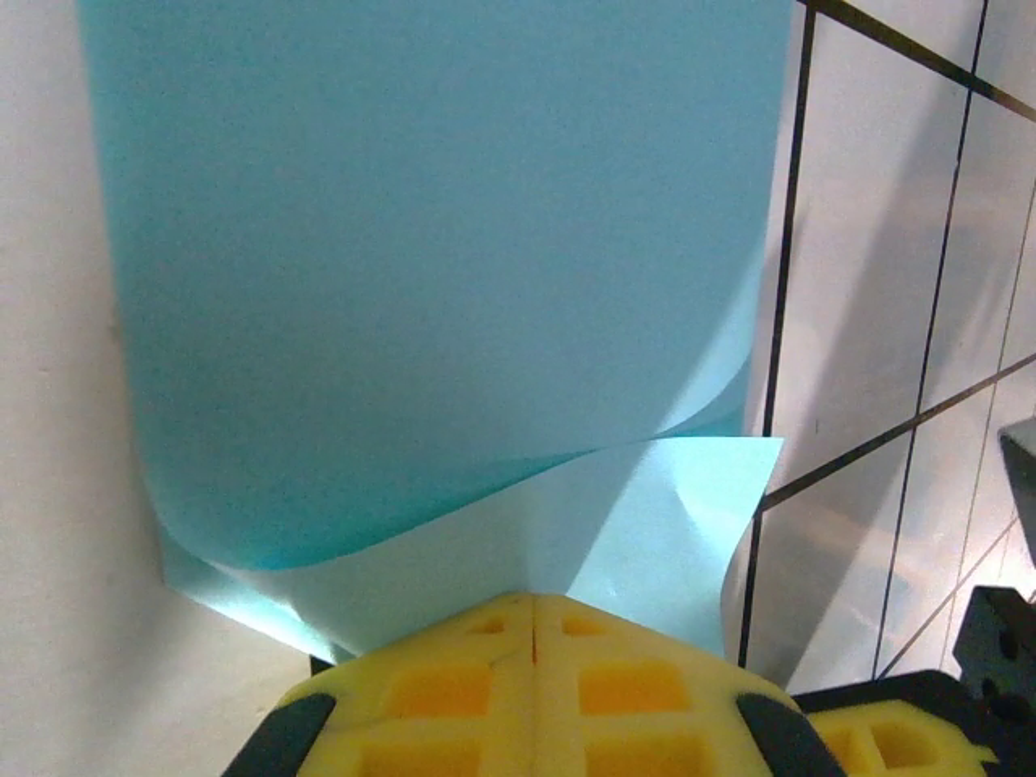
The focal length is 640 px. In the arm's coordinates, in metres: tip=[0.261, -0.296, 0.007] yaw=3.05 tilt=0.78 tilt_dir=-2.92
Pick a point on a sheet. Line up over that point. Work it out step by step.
Sheet: pixel (439, 243)
Going straight down, the gripper lands at: (518, 621)
Gap right in the picture ≈ -0.012 m
Gap up in the picture ≈ 0.055 m
Picture right, in the arm's axes = (cos(yaw), sin(yaw)) = (cos(3.05), sin(3.05)) = (-0.996, 0.091)
Picture up, in the arm's axes = (-sin(yaw), cos(yaw)) = (-0.091, -0.996)
Move = gap right × picture right + gap up × picture up = -0.012 × (-0.996, 0.091) + 0.055 × (-0.091, -0.996) = (0.007, -0.056) m
New position = tip + move = (0.261, -0.296) + (0.007, -0.056) = (0.268, -0.352) m
Distance to move = √(0.007² + (-0.056)²) = 0.056 m
Lined up before the move (within 0.02 m)? 0.056 ≥ 0.02, so no
